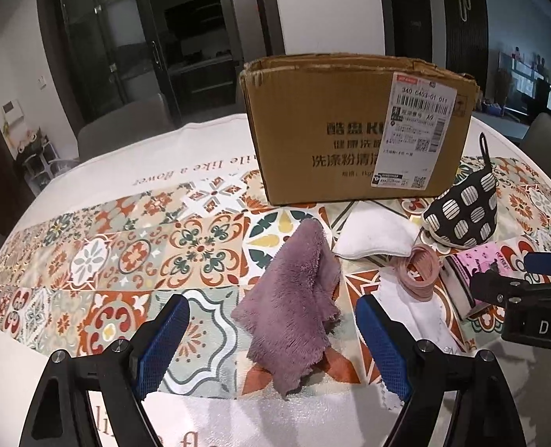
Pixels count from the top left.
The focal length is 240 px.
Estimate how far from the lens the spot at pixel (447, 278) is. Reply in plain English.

Seen from the camera, the spot at pixel (447, 278) lies at a depth of 6 inches.

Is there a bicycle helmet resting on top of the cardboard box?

No, there is nothing resting on top of the cardboard box.

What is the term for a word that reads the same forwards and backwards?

Such a word is called a palindrome.

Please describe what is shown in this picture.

A cardboard box, several pieces of cloth and a few other small items rest on a table with a colourful floral-patterned covering, while dark robotic gripper parts are visible in the foreground.

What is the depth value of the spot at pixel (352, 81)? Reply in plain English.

Looking through the camera, the spot at pixel (352, 81) is about 7 inches away.

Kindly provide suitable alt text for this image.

Robotic gripper parts in front of a patterned table holding a cardboard box and assorted cloths.

